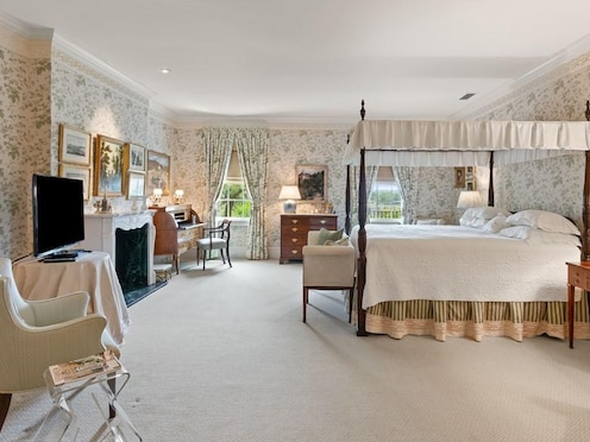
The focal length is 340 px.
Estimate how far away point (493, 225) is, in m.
4.295
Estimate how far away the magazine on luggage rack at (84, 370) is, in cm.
180.7
